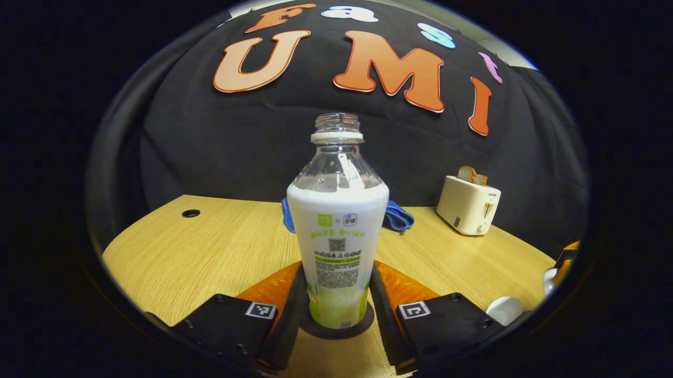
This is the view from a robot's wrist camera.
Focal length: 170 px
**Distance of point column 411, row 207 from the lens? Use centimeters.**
52.5 cm

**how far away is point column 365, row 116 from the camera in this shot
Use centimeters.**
38.5 cm

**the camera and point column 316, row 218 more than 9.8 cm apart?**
Nope

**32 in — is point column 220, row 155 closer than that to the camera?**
Yep

